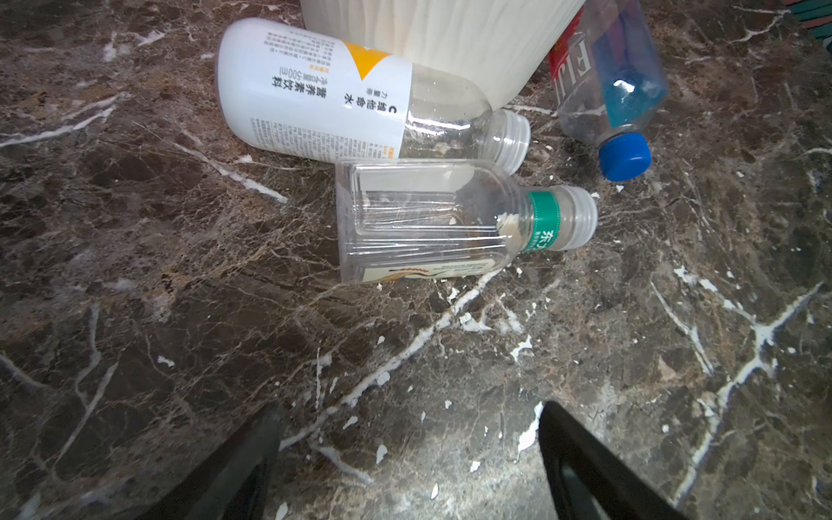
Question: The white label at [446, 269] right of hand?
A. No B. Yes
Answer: B

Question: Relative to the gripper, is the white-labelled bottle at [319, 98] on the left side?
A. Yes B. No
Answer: A

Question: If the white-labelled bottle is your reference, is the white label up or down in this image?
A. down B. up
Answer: A

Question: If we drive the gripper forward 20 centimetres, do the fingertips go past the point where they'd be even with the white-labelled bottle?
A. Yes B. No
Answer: A

